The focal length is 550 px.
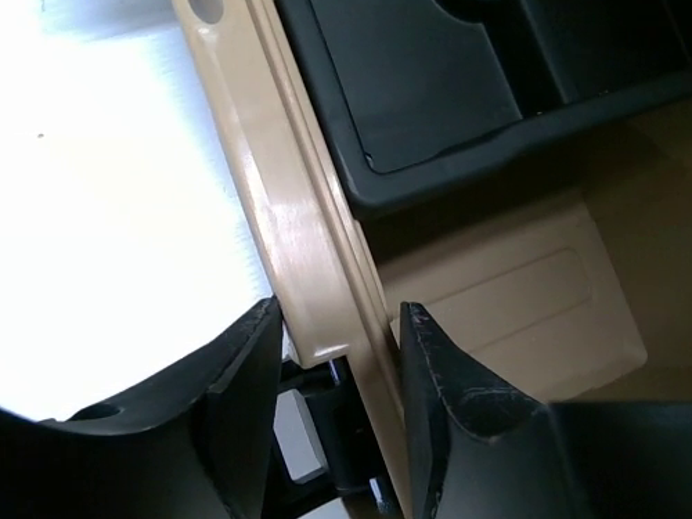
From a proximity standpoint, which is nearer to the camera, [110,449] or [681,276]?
[110,449]

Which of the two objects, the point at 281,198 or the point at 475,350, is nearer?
the point at 281,198

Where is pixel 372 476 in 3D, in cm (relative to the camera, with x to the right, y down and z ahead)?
(0.8, 6.2, 15.5)

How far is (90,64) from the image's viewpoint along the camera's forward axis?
1.006 feet

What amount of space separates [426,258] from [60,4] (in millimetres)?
254

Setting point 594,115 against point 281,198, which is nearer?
point 281,198

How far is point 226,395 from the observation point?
89 mm

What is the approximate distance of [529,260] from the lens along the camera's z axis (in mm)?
333

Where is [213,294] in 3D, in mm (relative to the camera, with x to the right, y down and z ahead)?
(-73, 19, 305)

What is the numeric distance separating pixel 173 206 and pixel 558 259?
0.233 metres

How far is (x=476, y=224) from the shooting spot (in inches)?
12.83

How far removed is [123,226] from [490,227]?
211 mm

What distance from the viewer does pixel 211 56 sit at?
0.480 feet

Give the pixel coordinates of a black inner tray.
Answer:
(482, 40)

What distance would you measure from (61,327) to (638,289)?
12.83 inches

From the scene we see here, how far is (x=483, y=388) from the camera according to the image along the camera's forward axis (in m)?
0.086

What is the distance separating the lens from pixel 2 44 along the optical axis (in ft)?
0.979

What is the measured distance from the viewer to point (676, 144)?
266 mm
